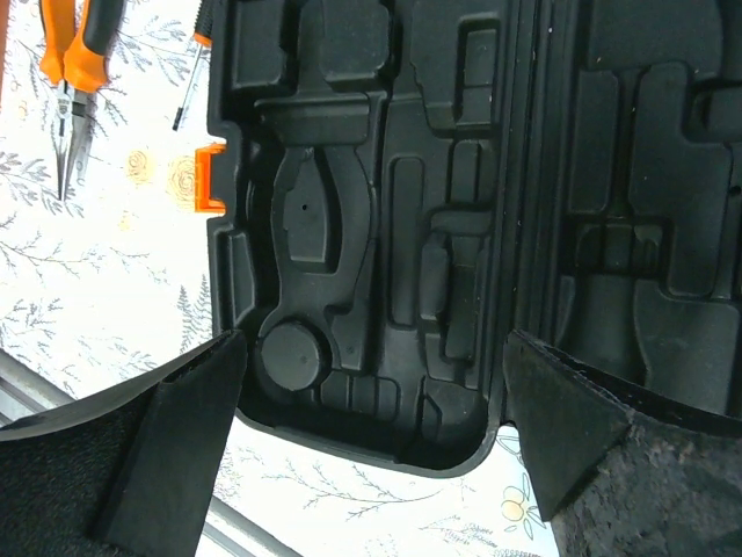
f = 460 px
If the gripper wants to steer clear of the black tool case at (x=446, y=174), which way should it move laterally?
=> left
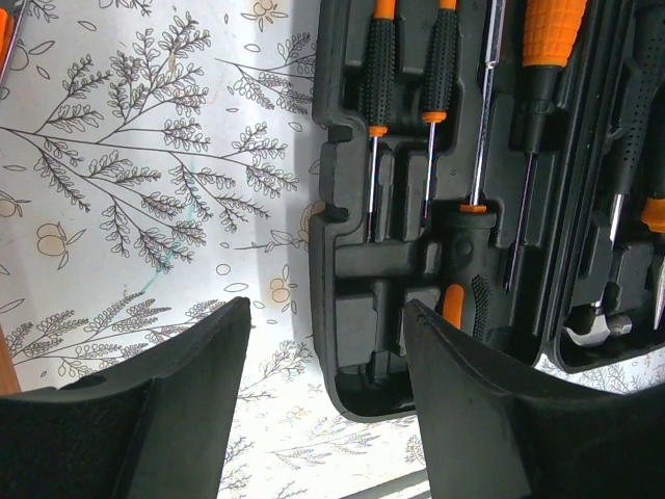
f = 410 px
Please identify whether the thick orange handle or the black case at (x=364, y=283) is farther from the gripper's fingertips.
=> thick orange handle
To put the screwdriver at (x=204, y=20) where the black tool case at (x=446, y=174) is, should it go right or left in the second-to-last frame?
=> right
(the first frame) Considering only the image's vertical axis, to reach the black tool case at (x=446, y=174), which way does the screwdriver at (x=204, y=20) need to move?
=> down
